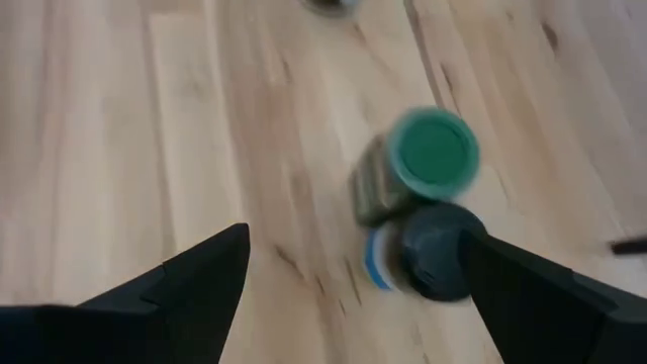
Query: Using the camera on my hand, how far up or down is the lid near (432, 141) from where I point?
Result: 0.8 in up
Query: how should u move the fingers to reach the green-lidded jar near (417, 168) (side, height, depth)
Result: 1.2 in to the right, then 0.4 in up, then 1.8 in forward
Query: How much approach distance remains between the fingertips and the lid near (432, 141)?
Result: 2.1 in
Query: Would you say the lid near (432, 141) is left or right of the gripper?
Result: right
